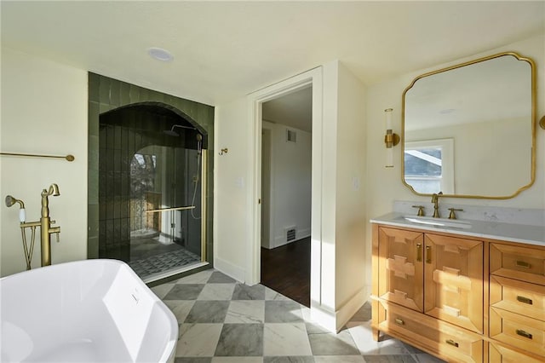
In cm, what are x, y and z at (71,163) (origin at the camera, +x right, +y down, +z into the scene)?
(-179, -16, 194)

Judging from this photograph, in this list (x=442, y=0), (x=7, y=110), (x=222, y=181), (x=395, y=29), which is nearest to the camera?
(x=442, y=0)

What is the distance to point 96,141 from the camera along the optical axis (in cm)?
207

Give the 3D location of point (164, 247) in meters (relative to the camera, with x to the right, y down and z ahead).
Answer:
(-1.46, 0.90, 2.96)

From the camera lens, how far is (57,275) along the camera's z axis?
5.05 feet

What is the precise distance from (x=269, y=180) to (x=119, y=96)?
235cm

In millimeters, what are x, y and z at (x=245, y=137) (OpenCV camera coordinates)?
(-316, -516, 2562)

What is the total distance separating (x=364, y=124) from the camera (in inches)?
87.3

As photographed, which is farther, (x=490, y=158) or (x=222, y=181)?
(x=222, y=181)

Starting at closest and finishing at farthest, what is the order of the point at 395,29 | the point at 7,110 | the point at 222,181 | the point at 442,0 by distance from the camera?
the point at 442,0 < the point at 395,29 < the point at 7,110 < the point at 222,181

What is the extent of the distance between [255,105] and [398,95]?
145 cm

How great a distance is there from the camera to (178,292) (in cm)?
233

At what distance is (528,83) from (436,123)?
0.54m

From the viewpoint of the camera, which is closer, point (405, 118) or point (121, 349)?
point (121, 349)

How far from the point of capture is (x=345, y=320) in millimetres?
1866

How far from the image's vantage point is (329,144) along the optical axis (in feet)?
5.91

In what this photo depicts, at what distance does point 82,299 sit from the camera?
1.57 m

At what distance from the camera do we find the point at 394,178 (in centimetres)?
208

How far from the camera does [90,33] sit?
58.0 inches

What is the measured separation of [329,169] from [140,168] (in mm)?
2461

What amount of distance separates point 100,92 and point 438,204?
3219 millimetres

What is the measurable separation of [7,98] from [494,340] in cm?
364

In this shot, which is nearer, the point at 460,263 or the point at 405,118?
the point at 460,263
